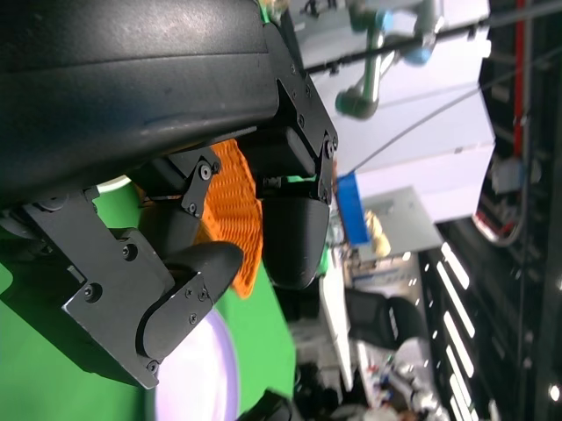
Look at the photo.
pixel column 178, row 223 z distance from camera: 12 cm
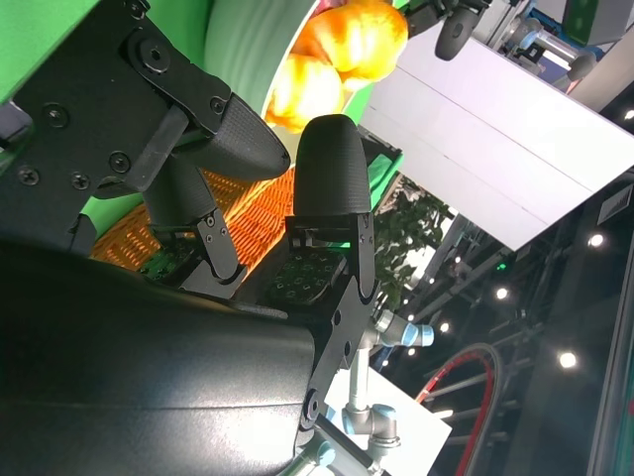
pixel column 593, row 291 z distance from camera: 368 cm
